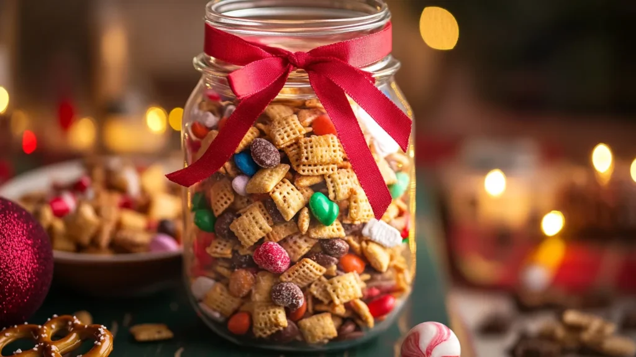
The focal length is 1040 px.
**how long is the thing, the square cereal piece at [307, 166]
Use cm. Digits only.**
2.2

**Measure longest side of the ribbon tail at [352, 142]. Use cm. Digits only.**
6.2

